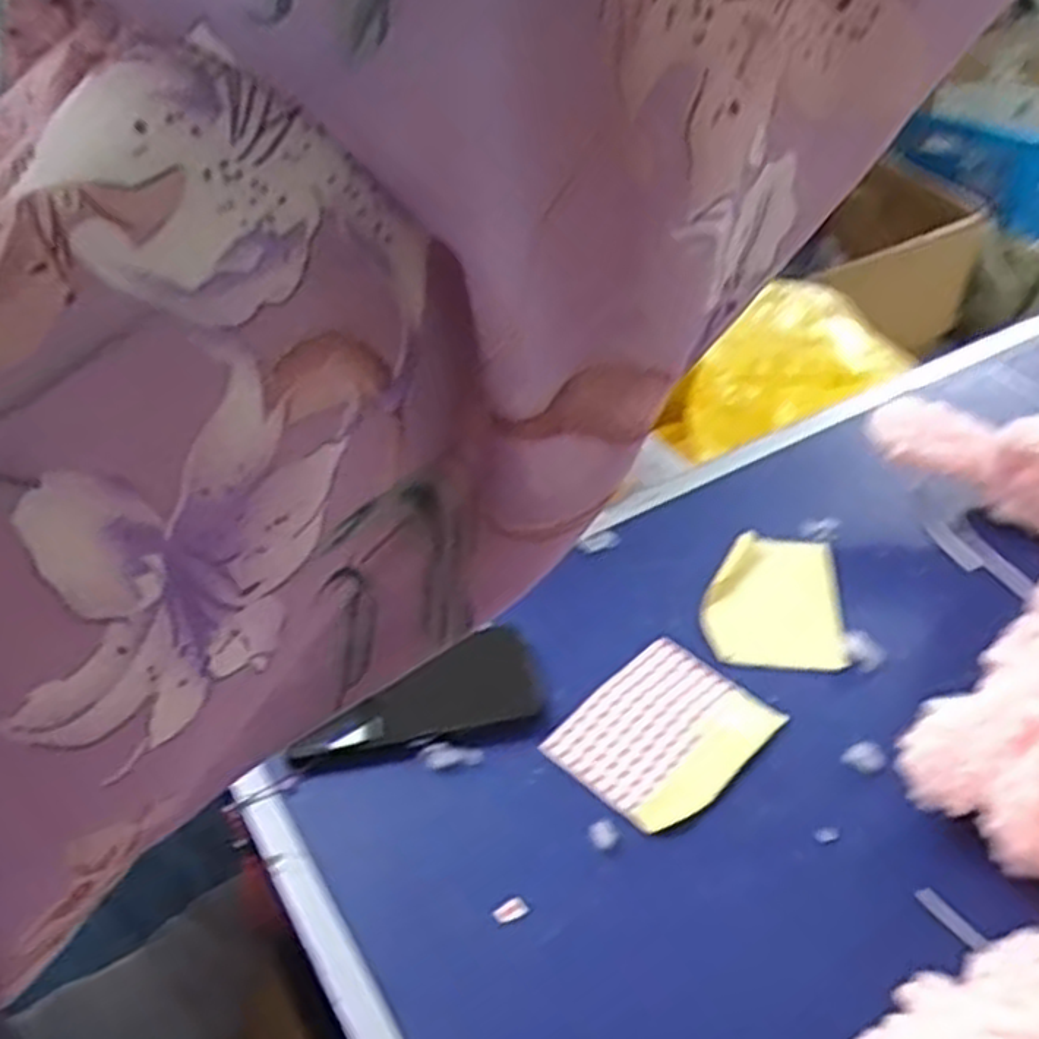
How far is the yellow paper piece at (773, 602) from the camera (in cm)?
70.6
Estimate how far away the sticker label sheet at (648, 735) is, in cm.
62.3
